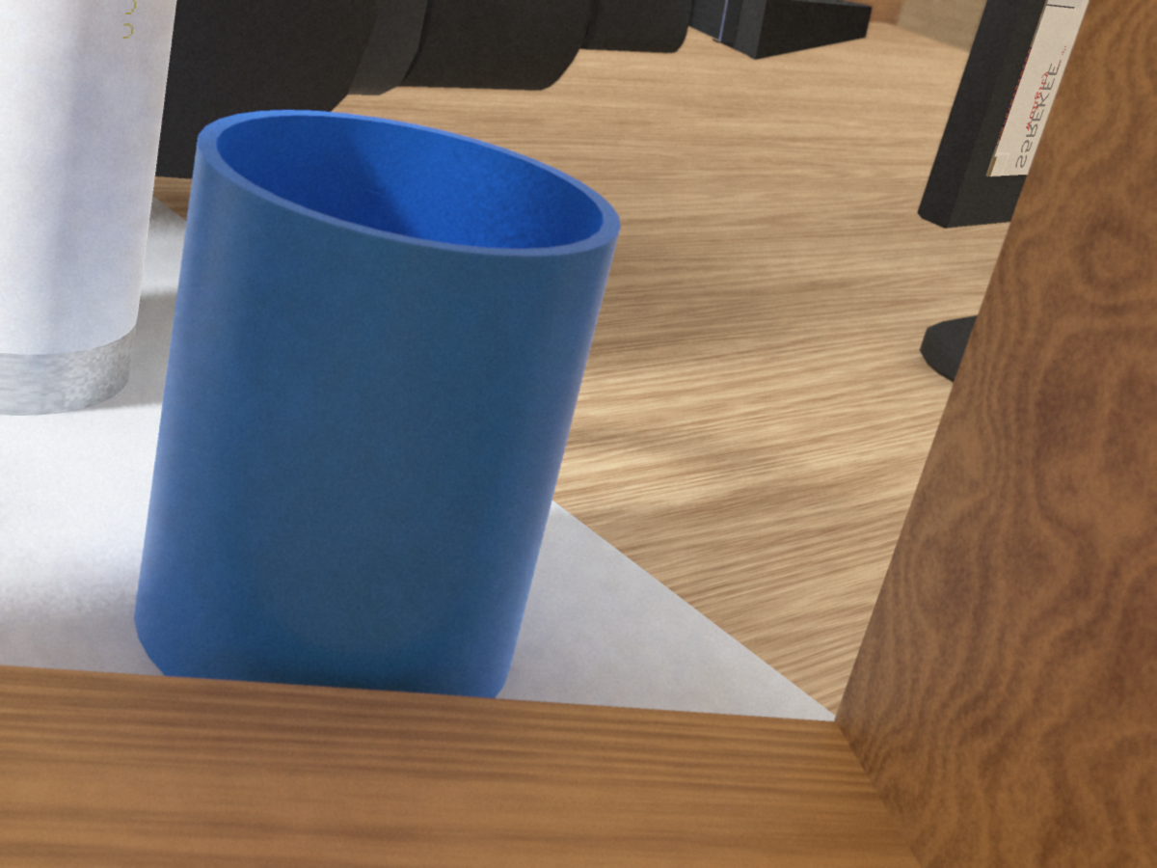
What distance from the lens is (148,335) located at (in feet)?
1.331

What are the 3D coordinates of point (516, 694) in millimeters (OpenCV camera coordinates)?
(-12, 49, 295)

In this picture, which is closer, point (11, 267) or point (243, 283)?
point (243, 283)

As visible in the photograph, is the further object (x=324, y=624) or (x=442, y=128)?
(x=442, y=128)

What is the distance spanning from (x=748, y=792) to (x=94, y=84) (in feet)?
0.639

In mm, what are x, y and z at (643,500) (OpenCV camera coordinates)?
(16, 16, 385)

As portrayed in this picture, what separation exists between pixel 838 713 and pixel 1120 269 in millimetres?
102

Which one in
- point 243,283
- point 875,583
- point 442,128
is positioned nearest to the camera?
point 243,283

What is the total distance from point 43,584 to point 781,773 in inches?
5.48

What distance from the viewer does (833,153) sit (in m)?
0.809

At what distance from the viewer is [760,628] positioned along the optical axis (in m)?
0.341

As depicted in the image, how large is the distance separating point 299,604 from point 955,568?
0.348 feet

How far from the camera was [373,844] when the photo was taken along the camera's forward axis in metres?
0.226

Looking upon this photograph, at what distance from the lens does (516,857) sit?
0.230 m

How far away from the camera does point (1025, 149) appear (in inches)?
13.54

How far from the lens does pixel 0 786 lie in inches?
8.62

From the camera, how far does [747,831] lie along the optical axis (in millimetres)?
249
